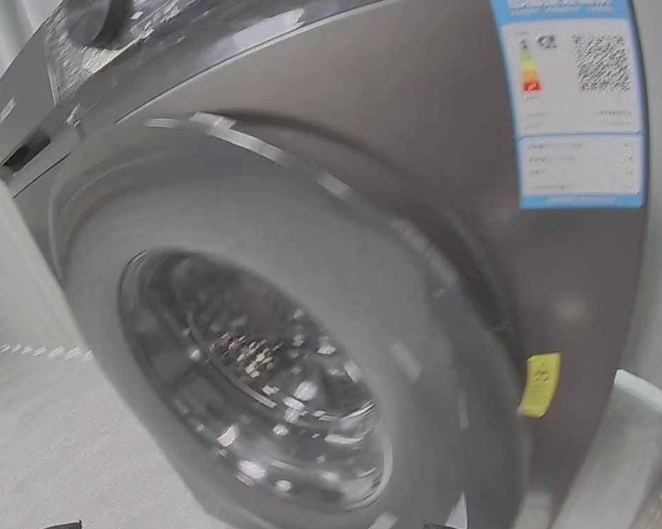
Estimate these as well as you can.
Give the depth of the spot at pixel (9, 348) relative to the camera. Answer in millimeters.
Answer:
1886 mm.
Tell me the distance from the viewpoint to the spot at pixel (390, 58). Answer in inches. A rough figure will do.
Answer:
7 in.
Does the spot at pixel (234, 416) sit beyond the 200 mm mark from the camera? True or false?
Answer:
True.
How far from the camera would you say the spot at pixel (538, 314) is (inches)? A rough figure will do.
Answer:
9 in.
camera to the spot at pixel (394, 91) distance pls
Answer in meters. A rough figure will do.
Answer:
0.19 m.
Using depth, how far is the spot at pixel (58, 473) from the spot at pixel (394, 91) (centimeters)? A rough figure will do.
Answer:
126 cm.
